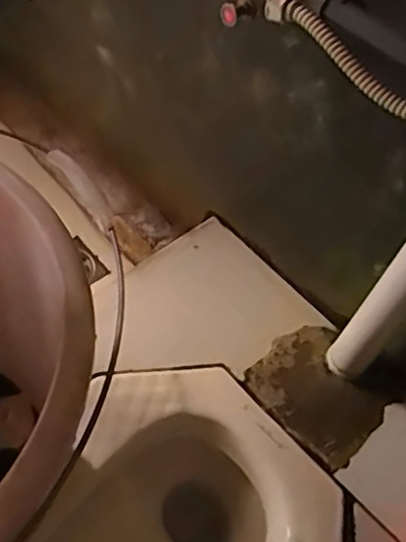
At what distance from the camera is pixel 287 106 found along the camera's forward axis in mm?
709

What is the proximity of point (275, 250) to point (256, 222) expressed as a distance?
49 mm

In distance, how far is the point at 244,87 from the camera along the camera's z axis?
0.750 m

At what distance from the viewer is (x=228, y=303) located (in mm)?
845

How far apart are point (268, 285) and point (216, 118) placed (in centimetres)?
24.3

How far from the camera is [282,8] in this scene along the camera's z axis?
534 millimetres

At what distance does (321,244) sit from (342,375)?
16.5 centimetres

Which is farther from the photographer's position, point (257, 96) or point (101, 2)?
point (101, 2)

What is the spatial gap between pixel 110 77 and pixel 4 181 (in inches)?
22.85

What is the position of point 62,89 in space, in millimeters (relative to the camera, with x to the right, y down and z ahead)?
(-263, -341, 1088)

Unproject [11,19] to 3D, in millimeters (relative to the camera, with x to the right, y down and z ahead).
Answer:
(-366, -481, 1098)

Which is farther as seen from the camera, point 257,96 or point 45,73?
point 45,73

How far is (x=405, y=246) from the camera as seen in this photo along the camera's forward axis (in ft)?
2.203

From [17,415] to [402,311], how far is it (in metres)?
0.452

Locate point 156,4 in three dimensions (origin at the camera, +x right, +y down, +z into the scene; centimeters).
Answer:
(-6.4, -36.1, 79.7)

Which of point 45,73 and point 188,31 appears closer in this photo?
point 188,31

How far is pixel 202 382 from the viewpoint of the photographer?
743mm

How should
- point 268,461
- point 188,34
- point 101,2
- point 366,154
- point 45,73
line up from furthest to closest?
point 45,73
point 101,2
point 188,34
point 268,461
point 366,154

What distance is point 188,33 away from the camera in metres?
0.784

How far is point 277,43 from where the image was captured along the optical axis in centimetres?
66.9

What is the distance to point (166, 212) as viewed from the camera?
1.008 meters

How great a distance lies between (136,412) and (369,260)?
0.327 meters

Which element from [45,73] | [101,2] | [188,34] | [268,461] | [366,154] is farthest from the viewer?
[45,73]
